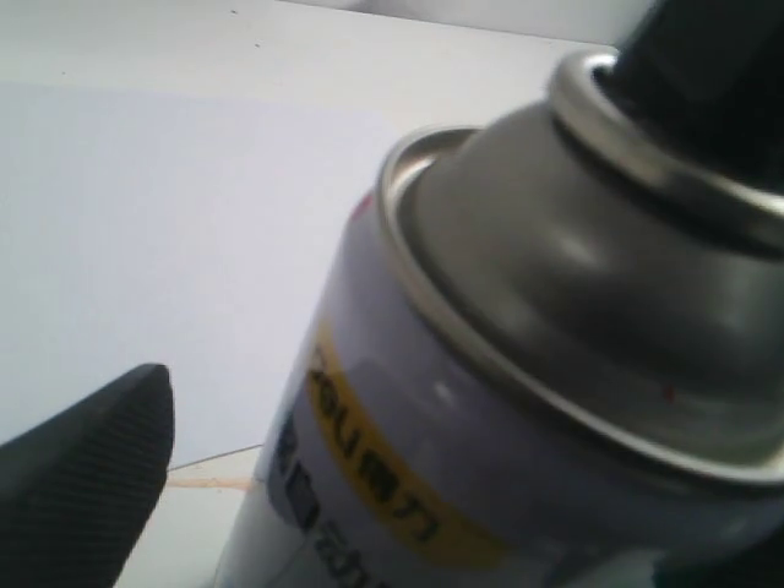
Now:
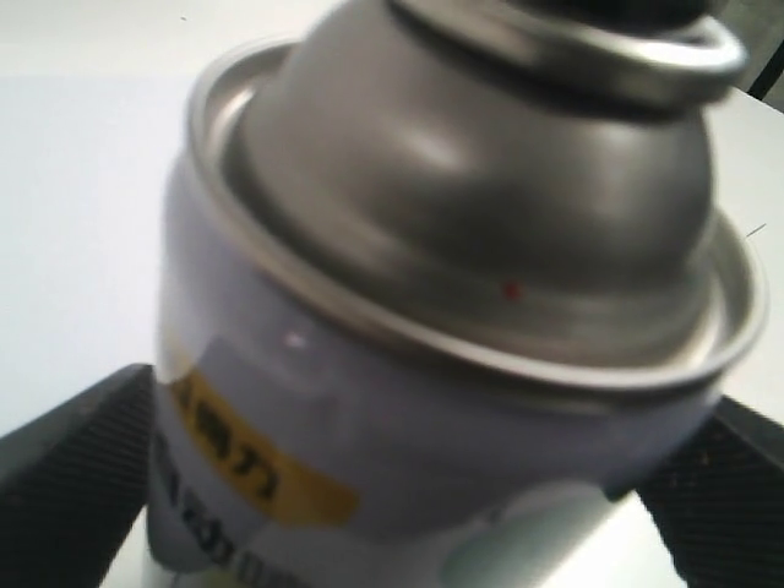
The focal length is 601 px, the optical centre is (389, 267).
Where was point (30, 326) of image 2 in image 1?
[111, 330]
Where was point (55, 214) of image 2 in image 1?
[138, 225]
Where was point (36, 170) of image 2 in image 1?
[122, 181]
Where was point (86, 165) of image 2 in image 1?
[167, 180]
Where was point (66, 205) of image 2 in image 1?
[148, 216]
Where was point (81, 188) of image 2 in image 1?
[162, 201]
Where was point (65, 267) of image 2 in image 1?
[145, 276]
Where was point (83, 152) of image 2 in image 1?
[165, 167]
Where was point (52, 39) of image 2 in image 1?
[141, 55]
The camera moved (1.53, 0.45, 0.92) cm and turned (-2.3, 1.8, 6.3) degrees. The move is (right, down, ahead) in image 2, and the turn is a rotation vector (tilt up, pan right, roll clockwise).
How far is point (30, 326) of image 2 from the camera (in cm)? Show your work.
In image 1: (111, 330)
Lens distortion: small
Without the rotation = (111, 330) rotated by (2.3, -1.8, -6.3) degrees = (96, 338)
Shift in x = 96 - 30 = 66 px
Pixels from centre = 96 - 389 = -293 px
Depth = (focal length * move right - pixels from centre * move ahead) / shift = (601 * 1.53 - (-293) * 0.92) / 66 = (919.53 - (-269.56)) / 66 = 1189.09 / 66 = 18.0 cm
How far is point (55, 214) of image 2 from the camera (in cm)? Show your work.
In image 1: (138, 225)
Lens distortion: small
Without the rotation = (138, 225) rotated by (2.3, -1.8, -6.3) degrees = (110, 229)
Shift in x = 110 - 55 = 55 px
Pixels from centre = 110 - 389 = -279 px
Depth = (focal length * move right - pixels from centre * move ahead) / shift = (601 * 1.53 - (-279) * 0.92) / 55 = (919.53 - (-256.68)) / 55 = 1176.21 / 55 = 21.4 cm
